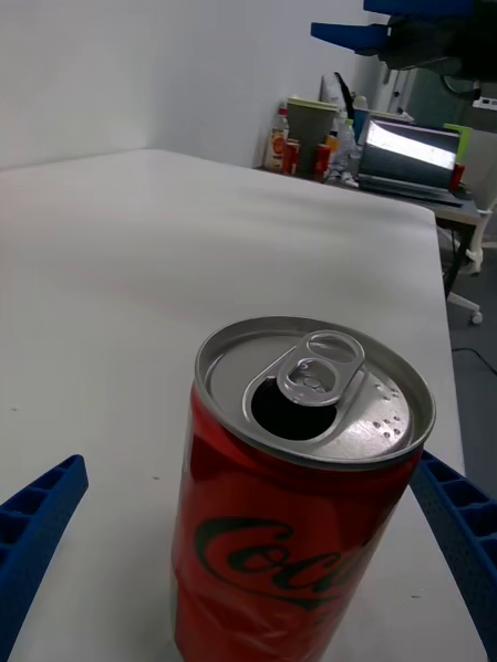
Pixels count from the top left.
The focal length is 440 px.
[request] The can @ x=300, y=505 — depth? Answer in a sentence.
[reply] By my estimate, the can @ x=300, y=505 is 0.079 m from the camera.
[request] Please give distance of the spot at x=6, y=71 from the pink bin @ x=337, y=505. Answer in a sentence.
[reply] I don't see the pink bin anywhere in the frame.
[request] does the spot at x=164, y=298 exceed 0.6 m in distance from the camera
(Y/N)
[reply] N
